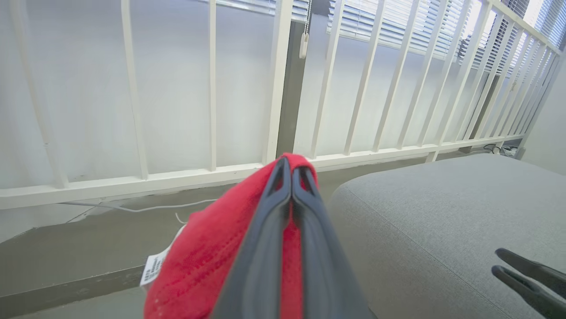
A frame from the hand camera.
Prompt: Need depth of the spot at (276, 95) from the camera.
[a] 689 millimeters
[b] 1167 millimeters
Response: [a] 689 millimeters

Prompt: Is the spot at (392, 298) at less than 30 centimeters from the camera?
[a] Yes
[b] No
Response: [b] No

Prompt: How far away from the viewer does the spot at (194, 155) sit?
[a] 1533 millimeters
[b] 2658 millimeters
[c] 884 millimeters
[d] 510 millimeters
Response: [c] 884 millimeters

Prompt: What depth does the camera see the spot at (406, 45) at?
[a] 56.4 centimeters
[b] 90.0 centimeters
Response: [b] 90.0 centimeters

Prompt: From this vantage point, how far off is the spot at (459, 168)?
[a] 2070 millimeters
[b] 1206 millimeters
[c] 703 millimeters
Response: [c] 703 millimeters

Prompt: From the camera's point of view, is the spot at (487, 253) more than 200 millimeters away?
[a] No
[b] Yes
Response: [b] Yes

